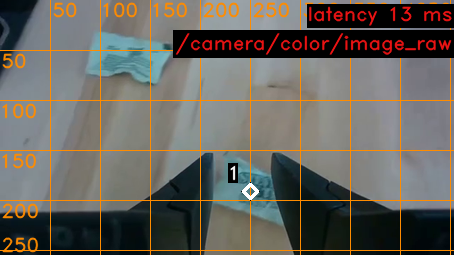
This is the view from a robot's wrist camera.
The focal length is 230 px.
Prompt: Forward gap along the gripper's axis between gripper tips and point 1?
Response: 1.0 cm

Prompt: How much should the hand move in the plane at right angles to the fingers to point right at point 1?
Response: right: 0.3 cm, down: 2.2 cm

